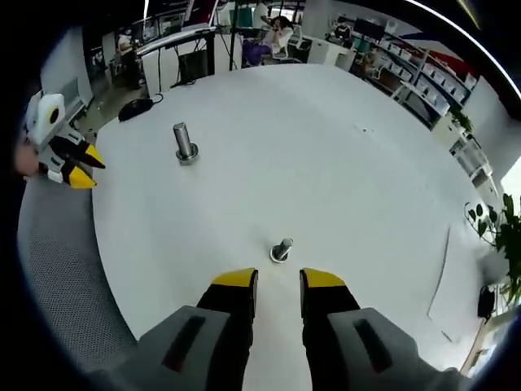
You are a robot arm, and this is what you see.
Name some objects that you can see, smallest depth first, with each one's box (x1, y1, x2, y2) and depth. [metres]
silver metal bolt: [269, 238, 293, 263]; 0.179 m
silver metal bolt: [173, 122, 199, 165]; 0.232 m
white desk: [93, 64, 481, 390]; 0.259 m

